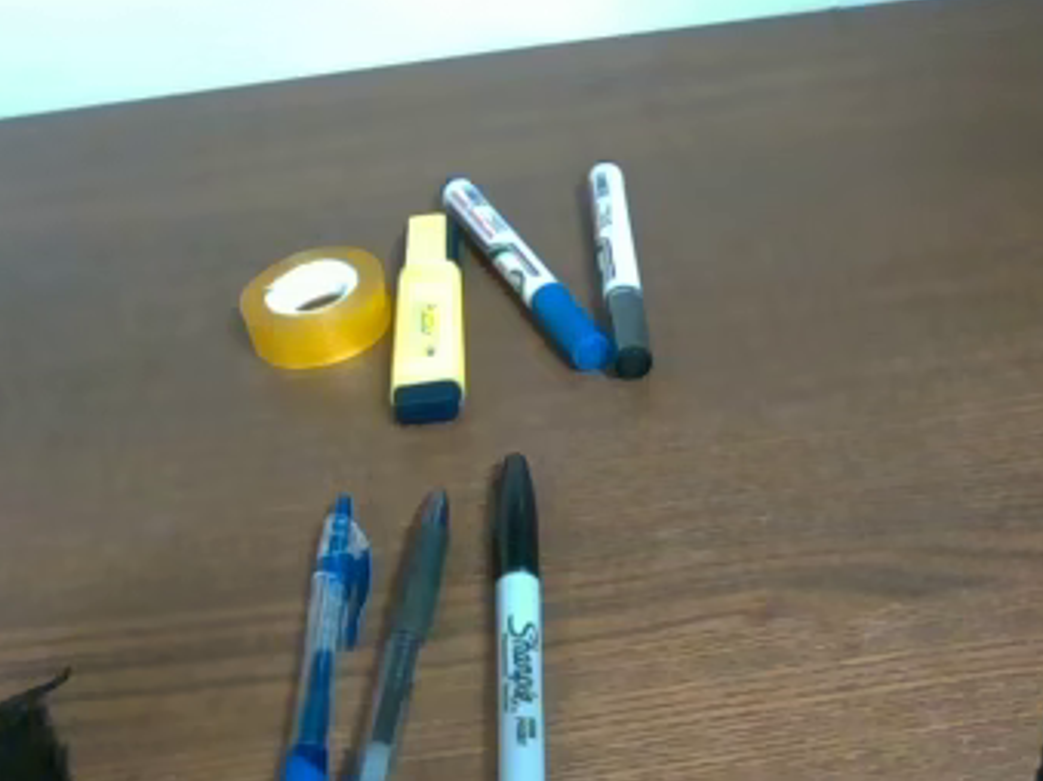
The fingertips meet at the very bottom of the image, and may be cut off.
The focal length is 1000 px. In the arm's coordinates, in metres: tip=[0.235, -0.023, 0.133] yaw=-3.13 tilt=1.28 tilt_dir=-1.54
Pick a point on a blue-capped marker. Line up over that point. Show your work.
Blue-capped marker: pixel (564, 321)
Where the gripper would land: below the image
Offset right in the image: about -0.010 m
Offset up in the image: about 0.247 m
Image right, in the arm's axes = (cos(yaw), sin(yaw)) = (cos(-3.13), sin(-3.13)) = (-1.000, -0.012)
Image up, in the arm's axes = (-sin(yaw), cos(yaw)) = (0.012, -1.000)
Move = offset right * image right + offset up * image up = -0.010 * (-1.000, -0.012) + 0.247 * (0.012, -1.000) = (0.013, -0.247) m
New position = tip + move = (0.235, -0.023) + (0.013, -0.247) = (0.248, -0.270) m
Length of the move = sqrt(0.013^2 + (-0.247)^2) = 0.247 m
Lined up to begin with (within 0.02 m)? 0.247 >= 0.02, so no
